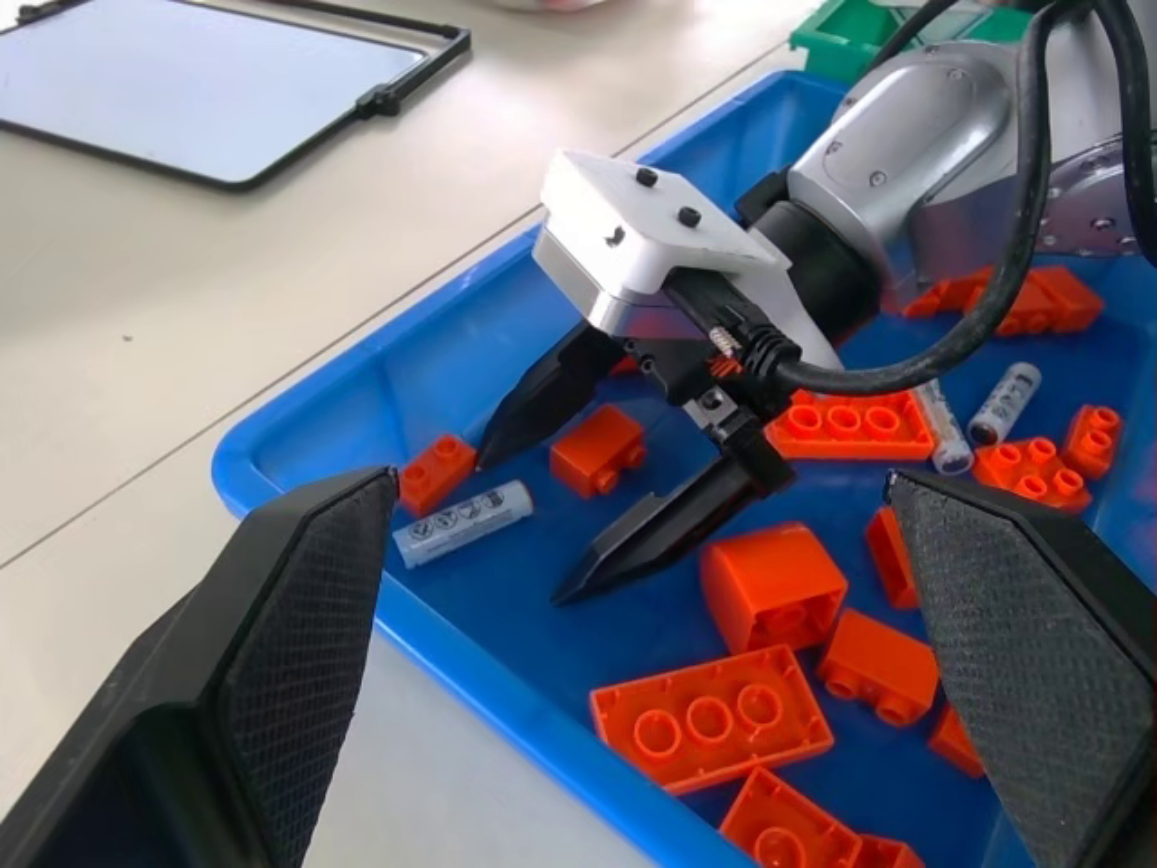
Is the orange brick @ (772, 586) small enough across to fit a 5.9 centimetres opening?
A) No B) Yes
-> B
